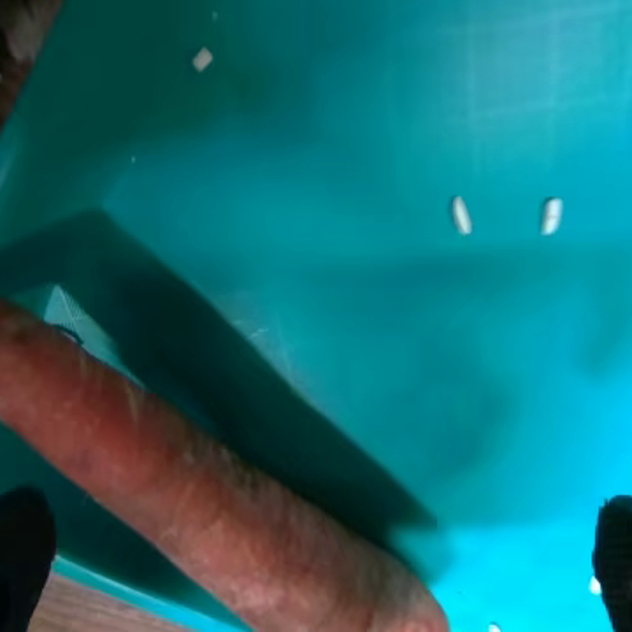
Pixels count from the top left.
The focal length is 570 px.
wrist-cam vertical offset from the gripper axis to the teal plastic tray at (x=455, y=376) (m; use signs: + is up):
+0.012
fingertip-to-teal plastic tray lateral offset (m; use signs: + is right):
+0.026
the teal plastic tray camera range (m):
0.112
